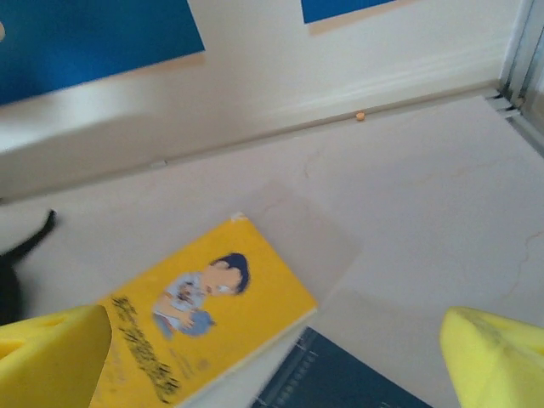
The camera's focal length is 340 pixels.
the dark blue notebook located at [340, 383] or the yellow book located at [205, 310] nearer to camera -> The dark blue notebook.
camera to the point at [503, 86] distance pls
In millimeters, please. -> 446 mm.
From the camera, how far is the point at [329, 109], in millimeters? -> 472 mm.
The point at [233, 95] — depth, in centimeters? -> 45.1 cm.
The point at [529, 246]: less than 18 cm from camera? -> No.
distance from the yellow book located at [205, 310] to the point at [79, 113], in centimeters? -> 33.8 cm.
